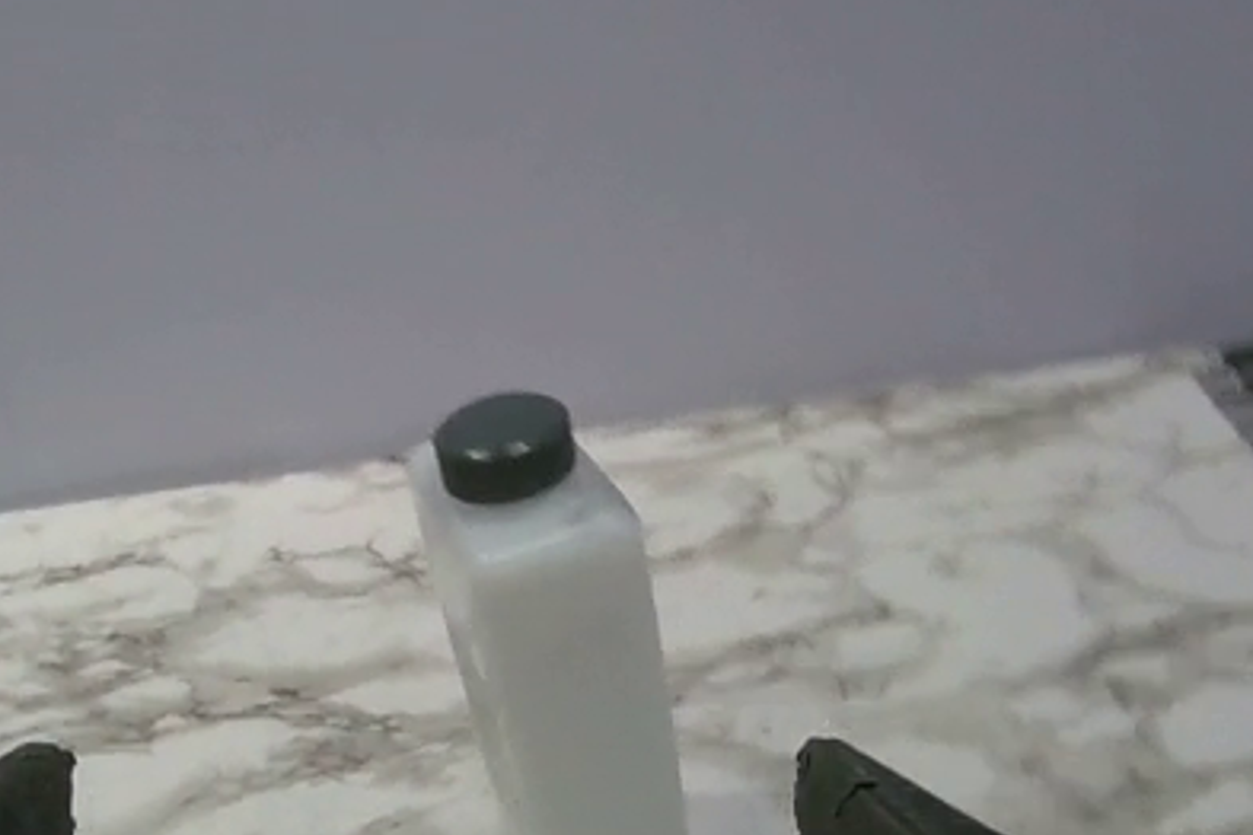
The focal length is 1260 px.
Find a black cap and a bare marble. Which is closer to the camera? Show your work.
Black cap: pixel (505, 447), depth ≈ 30.5 cm
Bare marble: pixel (1040, 584), depth ≈ 50.2 cm
Compare the depths: 30.5 < 50.2
Closer: black cap
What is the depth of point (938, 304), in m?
0.632
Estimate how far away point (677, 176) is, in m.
0.601
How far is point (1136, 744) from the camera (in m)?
0.426
